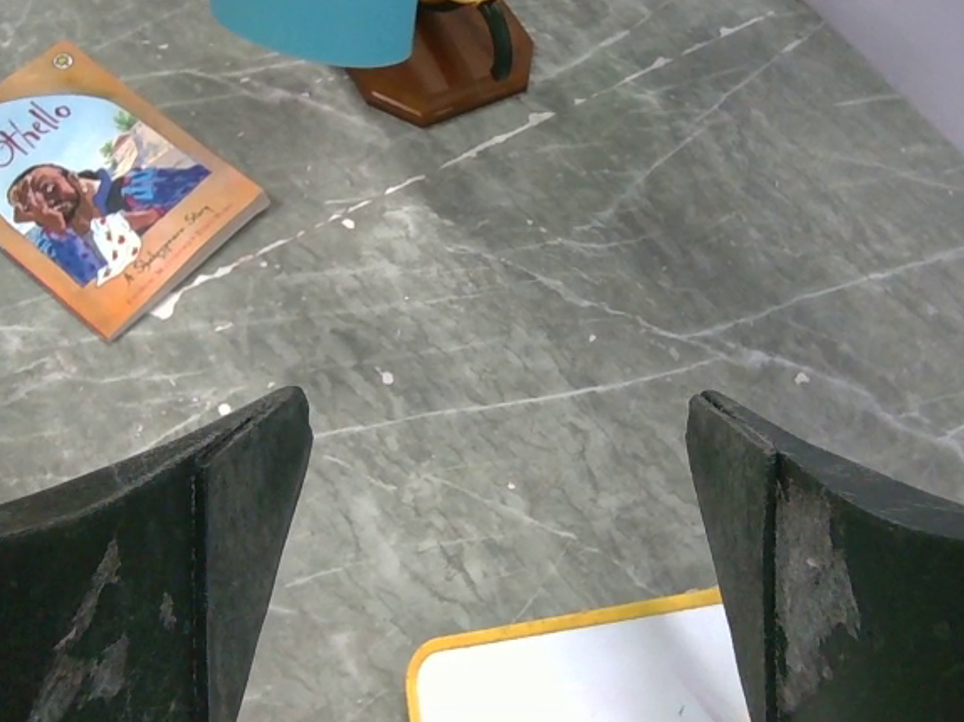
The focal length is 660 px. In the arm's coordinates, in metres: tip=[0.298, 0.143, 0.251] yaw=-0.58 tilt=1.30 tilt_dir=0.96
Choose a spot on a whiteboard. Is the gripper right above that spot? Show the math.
Whiteboard: at (647, 672)
Where the gripper would land: (469, 527)
Offset right in the image ≈ 0.071 m
Offset up in the image ≈ -0.067 m
Image right, in the arm's axes = (cos(yaw), sin(yaw)) = (cos(-0.58), sin(-0.58)) = (0.836, -0.548)
Image up, in the arm's axes = (-sin(yaw), cos(yaw)) = (0.548, 0.836)
Move = offset right × image right + offset up × image up = 0.071 × (0.836, -0.548) + (-0.067) × (0.548, 0.836) = (0.023, -0.095) m
Goal = tip + move = (0.298, 0.143) + (0.023, -0.095) = (0.321, 0.048) m
Length of the move = √(0.023² + (-0.095)²) = 0.098 m
Lined up (within 0.02 m)? 0.098 ≥ 0.02, so no
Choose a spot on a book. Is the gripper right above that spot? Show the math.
Book: at (94, 192)
Where the gripper would land: (469, 527)
Offset right in the image ≈ -0.247 m
Offset up in the image ≈ 0.199 m
Image right, in the arm's axes = (cos(yaw), sin(yaw)) = (cos(-0.58), sin(-0.58)) = (0.836, -0.548)
Image up, in the arm's axes = (-sin(yaw), cos(yaw)) = (0.548, 0.836)
Move = offset right × image right + offset up × image up = -0.247 × (0.836, -0.548) + 0.199 × (0.548, 0.836) = (-0.097, 0.302) m
Goal = tip + move = (0.298, 0.143) + (-0.097, 0.302) = (0.201, 0.445) m
Length of the move = √((-0.097)² + 0.302²) = 0.317 m
Lined up (within 0.02 m)? 0.317 ≥ 0.02, so no
